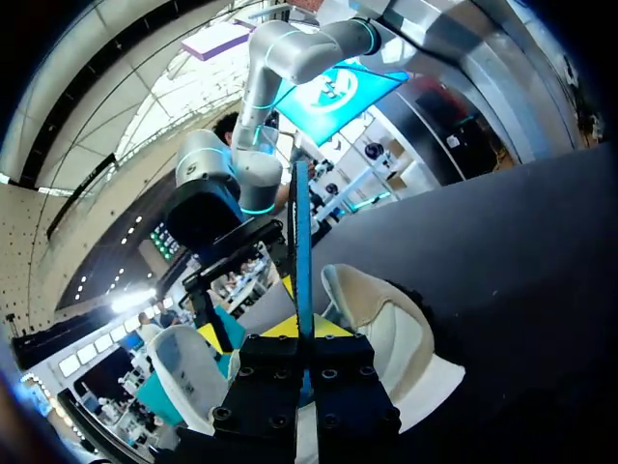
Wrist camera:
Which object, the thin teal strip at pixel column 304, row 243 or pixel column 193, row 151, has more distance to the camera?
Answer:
pixel column 193, row 151
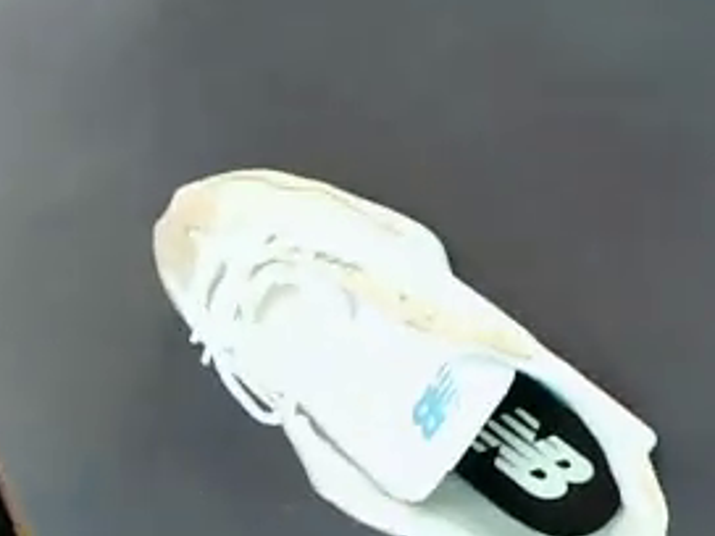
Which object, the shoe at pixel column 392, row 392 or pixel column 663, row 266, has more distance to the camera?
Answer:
pixel column 663, row 266
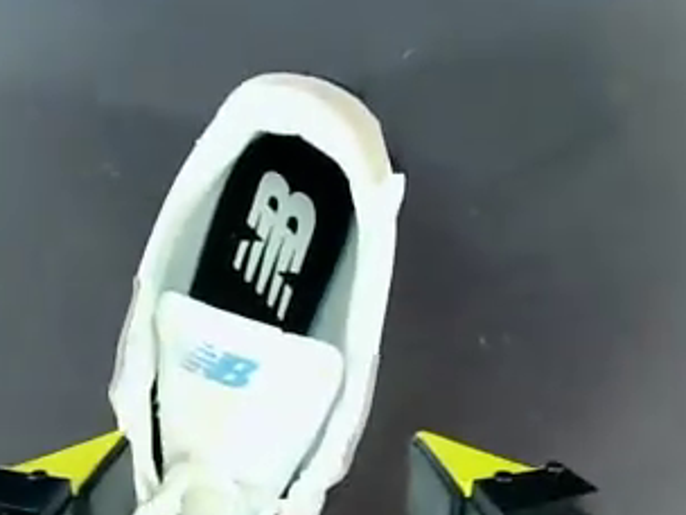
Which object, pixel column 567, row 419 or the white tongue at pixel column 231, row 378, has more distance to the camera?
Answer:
pixel column 567, row 419
